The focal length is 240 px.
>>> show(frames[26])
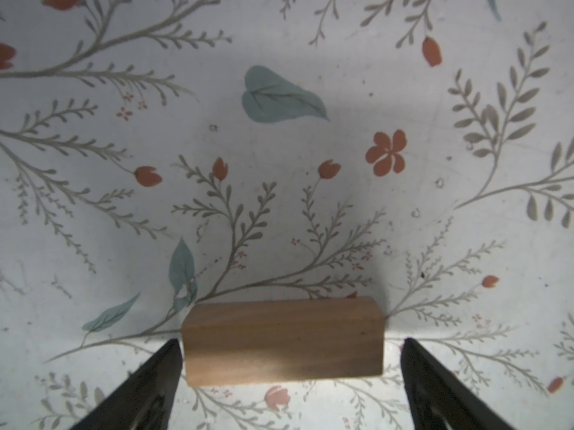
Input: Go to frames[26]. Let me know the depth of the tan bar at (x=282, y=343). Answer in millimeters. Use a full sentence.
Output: The z-distance from the camera to the tan bar at (x=282, y=343) is 91 millimeters.
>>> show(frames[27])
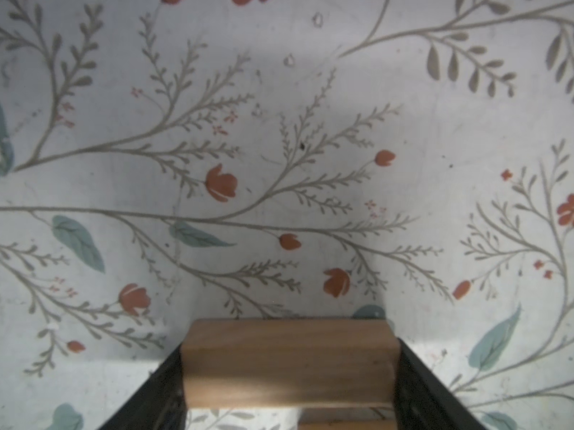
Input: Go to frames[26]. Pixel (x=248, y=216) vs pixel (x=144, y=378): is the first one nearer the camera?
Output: no
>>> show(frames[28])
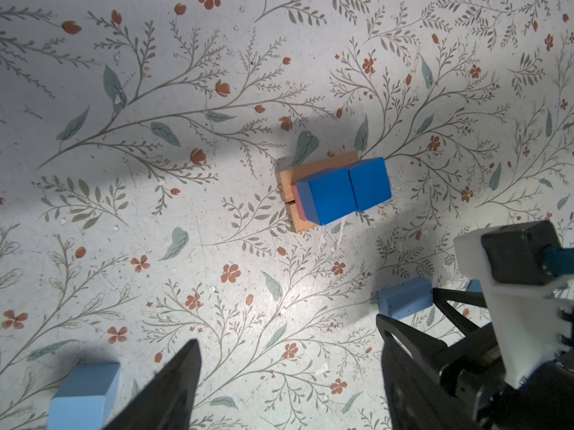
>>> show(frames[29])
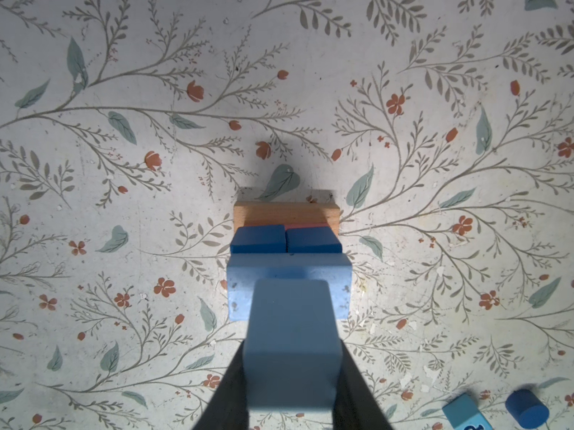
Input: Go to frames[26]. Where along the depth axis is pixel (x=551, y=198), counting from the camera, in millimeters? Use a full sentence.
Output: Measured from the camera, pixel (x=551, y=198) is 97 millimeters away.
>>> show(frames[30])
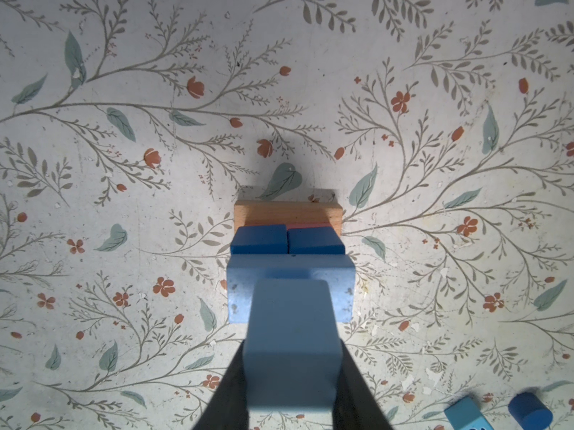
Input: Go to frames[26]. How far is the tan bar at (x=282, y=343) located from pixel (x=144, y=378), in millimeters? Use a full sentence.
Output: The segment joining the tan bar at (x=282, y=343) and pixel (x=144, y=378) has a length of 45 millimeters.
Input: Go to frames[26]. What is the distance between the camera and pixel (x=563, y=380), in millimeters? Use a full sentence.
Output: Seen from the camera, pixel (x=563, y=380) lies at a depth of 111 millimeters.
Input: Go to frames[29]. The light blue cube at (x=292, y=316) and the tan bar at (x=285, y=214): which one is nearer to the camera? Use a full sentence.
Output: Out of the light blue cube at (x=292, y=316) and the tan bar at (x=285, y=214), closest to the camera is the light blue cube.
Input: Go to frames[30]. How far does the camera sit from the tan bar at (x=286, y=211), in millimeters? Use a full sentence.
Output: The photo places the tan bar at (x=286, y=211) at a depth of 166 millimeters.
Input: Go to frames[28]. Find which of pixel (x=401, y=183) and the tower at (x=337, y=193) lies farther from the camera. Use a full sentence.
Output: Between pixel (x=401, y=183) and the tower at (x=337, y=193), the greater distance from the camera belongs to pixel (x=401, y=183).
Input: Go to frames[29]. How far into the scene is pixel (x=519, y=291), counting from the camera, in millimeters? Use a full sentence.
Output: From the lens, pixel (x=519, y=291) is about 211 millimeters away.
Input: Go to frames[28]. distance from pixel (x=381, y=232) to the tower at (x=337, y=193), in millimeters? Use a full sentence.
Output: The 3D distance between pixel (x=381, y=232) and the tower at (x=337, y=193) comes to 114 millimeters.
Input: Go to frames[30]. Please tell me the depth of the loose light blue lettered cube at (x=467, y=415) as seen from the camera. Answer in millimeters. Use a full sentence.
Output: The camera's distance to the loose light blue lettered cube at (x=467, y=415) comes out to 226 millimeters.
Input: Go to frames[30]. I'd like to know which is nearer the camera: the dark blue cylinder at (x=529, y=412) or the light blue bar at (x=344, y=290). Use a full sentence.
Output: Checking the dark blue cylinder at (x=529, y=412) against the light blue bar at (x=344, y=290), the one with less depth is the light blue bar.
